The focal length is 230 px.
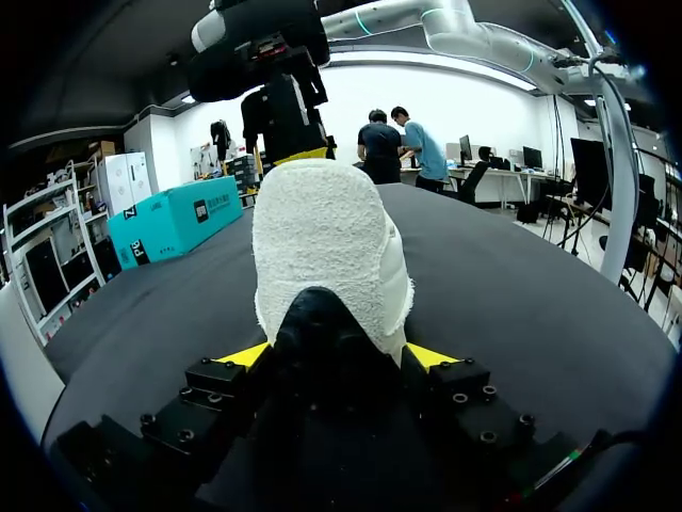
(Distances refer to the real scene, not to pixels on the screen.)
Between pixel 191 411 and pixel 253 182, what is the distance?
10.002 ft

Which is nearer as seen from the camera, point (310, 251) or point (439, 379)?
point (439, 379)

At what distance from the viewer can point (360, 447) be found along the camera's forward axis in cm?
8.0

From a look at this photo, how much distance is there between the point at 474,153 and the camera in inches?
112.55

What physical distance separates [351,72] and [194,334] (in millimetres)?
3650

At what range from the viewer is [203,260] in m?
0.362

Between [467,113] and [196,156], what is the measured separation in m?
4.476

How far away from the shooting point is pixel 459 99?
2.528 metres

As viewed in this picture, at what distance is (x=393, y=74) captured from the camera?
95.62 inches

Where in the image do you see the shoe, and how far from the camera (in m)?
(329, 240), 0.084 m

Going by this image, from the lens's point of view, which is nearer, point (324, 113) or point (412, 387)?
point (412, 387)

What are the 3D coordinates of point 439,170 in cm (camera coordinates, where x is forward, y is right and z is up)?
(181.1, 92.8, 84.3)

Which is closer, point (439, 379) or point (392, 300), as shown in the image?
point (439, 379)

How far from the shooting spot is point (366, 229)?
0.085 metres

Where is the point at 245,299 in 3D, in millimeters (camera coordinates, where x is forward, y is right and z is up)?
(224, -100, -40)

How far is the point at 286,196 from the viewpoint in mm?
83

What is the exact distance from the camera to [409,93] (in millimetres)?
2557

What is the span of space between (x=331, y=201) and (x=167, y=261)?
1.622 ft
